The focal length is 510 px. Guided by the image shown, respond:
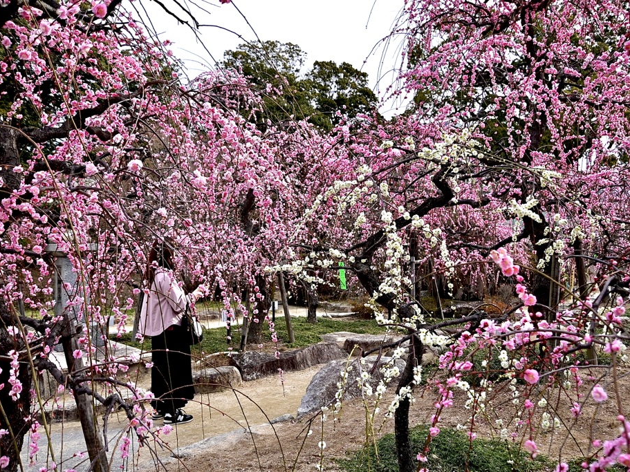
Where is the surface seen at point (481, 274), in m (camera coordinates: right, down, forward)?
(3.70, 0.86, 11.25)

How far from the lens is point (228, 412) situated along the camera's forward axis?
17.3ft

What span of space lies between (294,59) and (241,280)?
8.36m

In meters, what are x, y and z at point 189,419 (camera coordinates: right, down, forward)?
(-1.22, 1.79, 4.91)

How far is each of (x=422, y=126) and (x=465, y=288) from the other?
1018 cm

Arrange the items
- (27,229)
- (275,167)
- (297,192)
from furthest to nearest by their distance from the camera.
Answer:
1. (297,192)
2. (275,167)
3. (27,229)

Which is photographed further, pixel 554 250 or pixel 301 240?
pixel 301 240

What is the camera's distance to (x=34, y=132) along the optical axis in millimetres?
2906

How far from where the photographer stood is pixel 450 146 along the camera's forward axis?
278 cm

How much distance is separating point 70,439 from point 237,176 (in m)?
2.91

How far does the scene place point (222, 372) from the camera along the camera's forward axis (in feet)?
20.1

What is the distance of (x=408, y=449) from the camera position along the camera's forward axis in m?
2.86

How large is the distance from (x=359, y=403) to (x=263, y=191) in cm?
266

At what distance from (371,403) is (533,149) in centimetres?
318

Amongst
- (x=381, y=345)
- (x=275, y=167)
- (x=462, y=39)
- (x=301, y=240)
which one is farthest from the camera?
(x=301, y=240)

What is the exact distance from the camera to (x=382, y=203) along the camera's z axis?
2375 millimetres

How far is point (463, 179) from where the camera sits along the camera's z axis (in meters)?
4.64

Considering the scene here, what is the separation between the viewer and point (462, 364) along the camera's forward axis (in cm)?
149

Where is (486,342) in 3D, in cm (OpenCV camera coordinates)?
(48, 30, 142)

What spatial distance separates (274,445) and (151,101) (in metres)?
2.63

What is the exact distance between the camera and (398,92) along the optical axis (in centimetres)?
488

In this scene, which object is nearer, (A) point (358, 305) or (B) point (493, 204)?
(B) point (493, 204)

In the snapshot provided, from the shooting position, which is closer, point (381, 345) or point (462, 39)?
point (381, 345)
